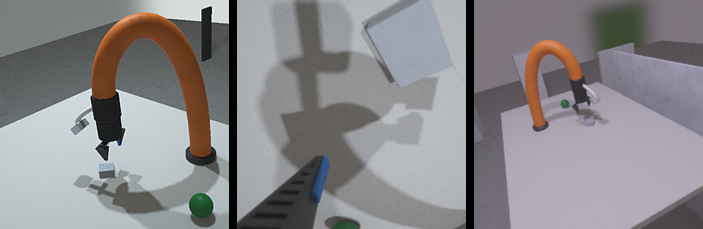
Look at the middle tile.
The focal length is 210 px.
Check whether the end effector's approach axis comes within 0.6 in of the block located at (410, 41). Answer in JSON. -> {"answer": false}
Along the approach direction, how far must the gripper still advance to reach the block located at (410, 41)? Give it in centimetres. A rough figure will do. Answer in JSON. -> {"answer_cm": 6}
